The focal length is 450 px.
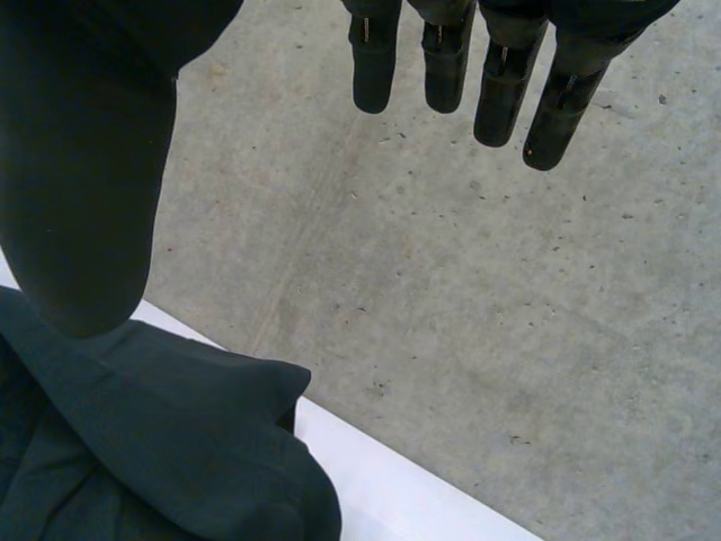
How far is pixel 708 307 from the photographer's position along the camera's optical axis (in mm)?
558

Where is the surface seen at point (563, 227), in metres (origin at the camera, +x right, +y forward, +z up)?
(0.281, 0.599, 0.054)

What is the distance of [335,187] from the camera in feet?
2.236

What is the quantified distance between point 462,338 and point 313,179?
32.7cm

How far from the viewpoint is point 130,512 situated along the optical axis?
11.24 inches

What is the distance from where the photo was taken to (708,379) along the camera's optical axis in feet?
1.842

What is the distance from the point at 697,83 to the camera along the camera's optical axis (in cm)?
55.1

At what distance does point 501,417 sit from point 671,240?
1.065 ft

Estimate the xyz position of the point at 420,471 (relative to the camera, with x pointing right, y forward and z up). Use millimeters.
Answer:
(95, 651, -302)

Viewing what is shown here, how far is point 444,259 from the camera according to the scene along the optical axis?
64.3cm

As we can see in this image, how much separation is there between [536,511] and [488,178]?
1.557 ft

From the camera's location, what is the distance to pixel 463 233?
0.634m

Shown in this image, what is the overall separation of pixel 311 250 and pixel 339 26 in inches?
13.53

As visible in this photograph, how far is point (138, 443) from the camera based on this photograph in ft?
0.951

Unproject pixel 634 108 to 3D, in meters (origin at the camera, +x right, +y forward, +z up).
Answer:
(0.361, 0.570, 0.205)

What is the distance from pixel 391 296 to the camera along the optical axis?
0.665 metres

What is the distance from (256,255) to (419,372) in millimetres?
316

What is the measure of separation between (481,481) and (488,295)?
0.271 m
